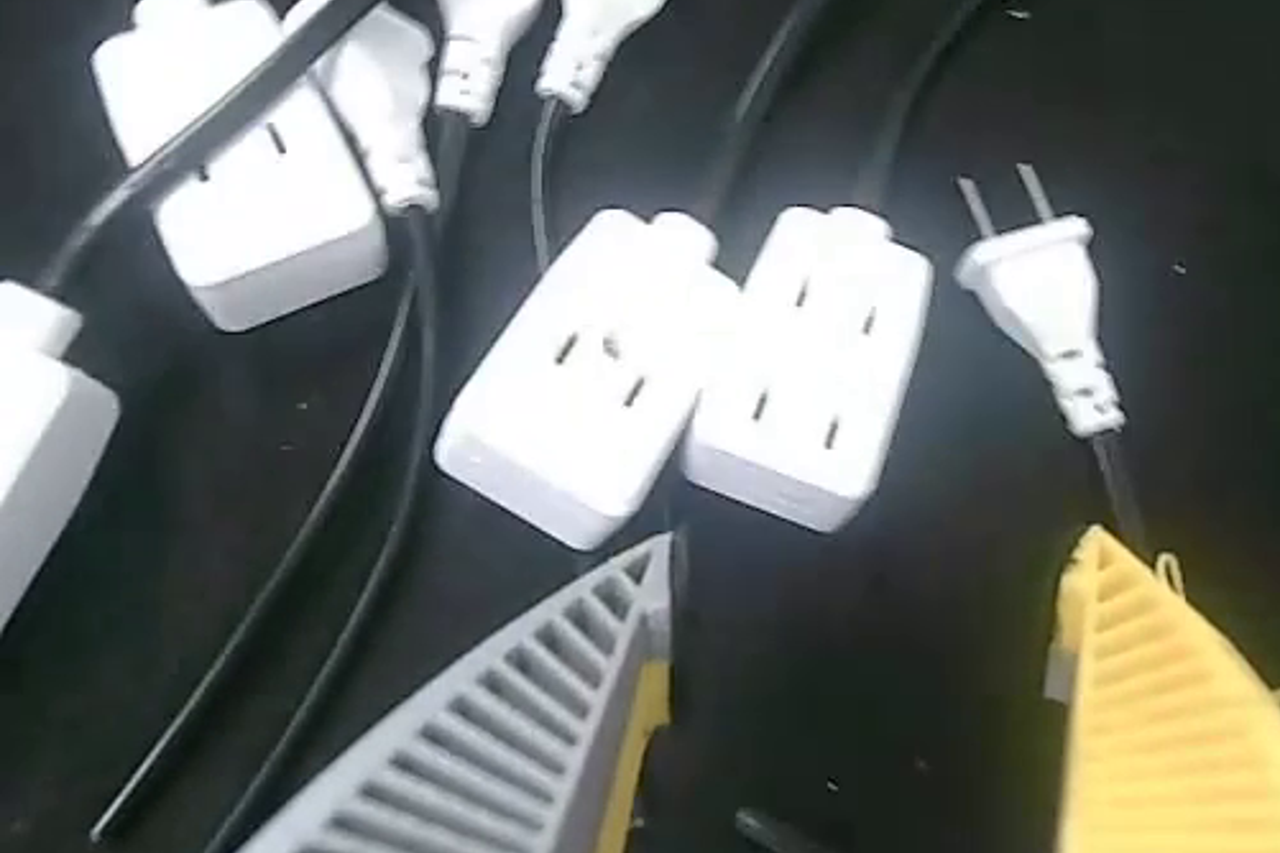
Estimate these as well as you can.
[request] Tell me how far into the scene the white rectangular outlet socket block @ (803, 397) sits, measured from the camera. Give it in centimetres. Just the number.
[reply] 18.2
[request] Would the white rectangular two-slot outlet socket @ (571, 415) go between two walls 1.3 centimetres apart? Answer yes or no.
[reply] no
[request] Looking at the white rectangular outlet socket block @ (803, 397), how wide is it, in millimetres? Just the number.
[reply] 29
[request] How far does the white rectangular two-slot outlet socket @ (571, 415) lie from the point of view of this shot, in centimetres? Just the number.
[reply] 17.0
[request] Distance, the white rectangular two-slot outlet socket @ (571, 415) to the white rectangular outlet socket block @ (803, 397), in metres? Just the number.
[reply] 0.036
